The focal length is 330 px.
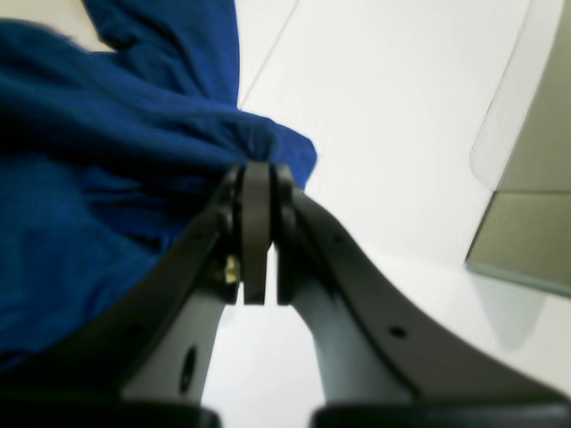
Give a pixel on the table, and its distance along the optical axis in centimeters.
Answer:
(389,118), 34.7 centimeters

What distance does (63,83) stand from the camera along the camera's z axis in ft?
0.617

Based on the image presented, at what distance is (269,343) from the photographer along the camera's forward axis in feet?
1.025

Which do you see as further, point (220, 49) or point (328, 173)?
point (328, 173)

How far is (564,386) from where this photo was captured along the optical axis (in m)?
0.546

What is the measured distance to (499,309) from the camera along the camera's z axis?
0.454m

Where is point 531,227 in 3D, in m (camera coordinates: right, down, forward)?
(0.266, 0.015, 0.369)

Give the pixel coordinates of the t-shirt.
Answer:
(31, 209)

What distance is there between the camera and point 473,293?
0.428 meters

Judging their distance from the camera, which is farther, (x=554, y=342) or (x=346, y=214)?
(x=554, y=342)

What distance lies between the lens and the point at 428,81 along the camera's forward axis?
366mm

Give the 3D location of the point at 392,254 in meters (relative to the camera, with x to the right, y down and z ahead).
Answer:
(0.117, 0.045, 0.366)

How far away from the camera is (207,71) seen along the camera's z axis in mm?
234

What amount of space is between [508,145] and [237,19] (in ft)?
1.198

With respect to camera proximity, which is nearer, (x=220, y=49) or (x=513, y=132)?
(x=220, y=49)

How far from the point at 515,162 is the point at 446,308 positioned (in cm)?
19.8

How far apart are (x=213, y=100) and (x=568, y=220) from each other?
36.5 cm

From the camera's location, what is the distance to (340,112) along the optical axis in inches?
12.67

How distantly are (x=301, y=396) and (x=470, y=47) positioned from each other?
43.1 centimetres
